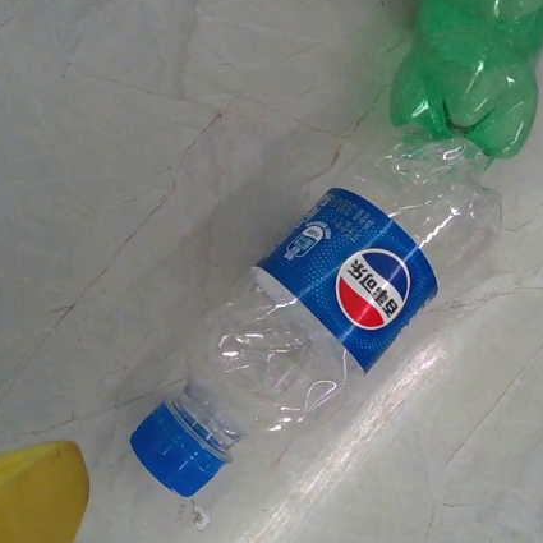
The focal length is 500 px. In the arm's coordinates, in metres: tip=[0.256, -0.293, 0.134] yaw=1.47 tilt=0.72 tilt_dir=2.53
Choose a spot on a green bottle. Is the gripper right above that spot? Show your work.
Green bottle: at (482, 47)
Spot straight below the gripper: (245, 424)
Offset right in the picture ≈ 0.087 m
Offset up in the picture ≈ 0.140 m
Picture right, in the arm's axes = (cos(yaw), sin(yaw)) = (cos(1.47), sin(1.47)) = (0.101, 0.995)
Picture up, in the arm's axes = (-sin(yaw), cos(yaw)) = (-0.995, 0.101)
Move = offset right × picture right + offset up × picture up = 0.087 × (0.101, 0.995) + 0.140 × (-0.995, 0.101) = (-0.131, 0.101) m
Goal = tip + move = (0.256, -0.293) + (-0.131, 0.101) = (0.125, -0.192) m
Length of the move = √((-0.131)² + 0.101²) = 0.165 m
Lined up (within 0.02 m)? 0.165 ≥ 0.02, so no
